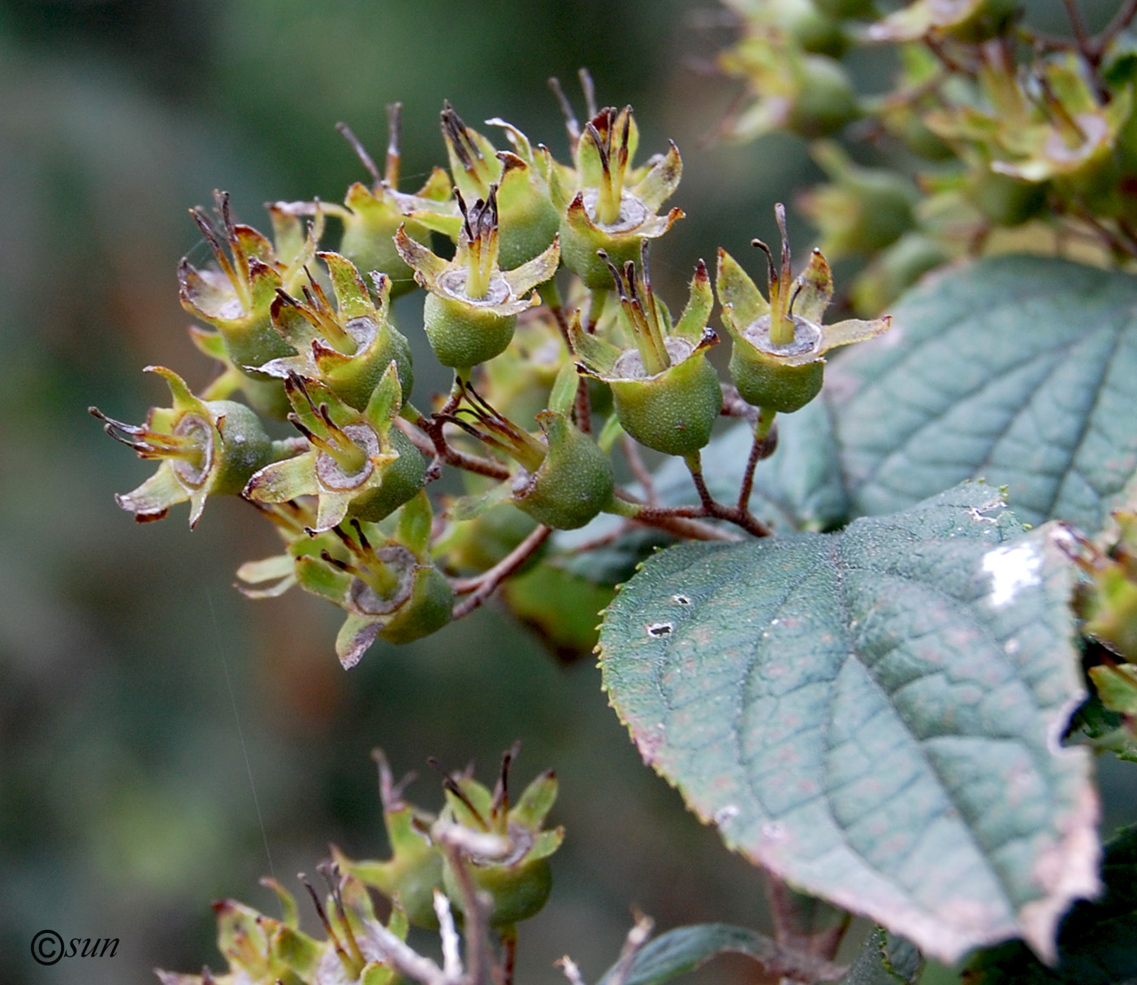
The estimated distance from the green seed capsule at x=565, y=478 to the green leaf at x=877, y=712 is 21 mm.
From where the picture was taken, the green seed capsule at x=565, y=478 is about 92 mm away.
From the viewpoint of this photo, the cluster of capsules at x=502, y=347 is 93 mm away.
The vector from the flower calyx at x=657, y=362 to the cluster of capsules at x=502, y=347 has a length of 8 mm.
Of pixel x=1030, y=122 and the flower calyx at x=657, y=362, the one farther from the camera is pixel x=1030, y=122.
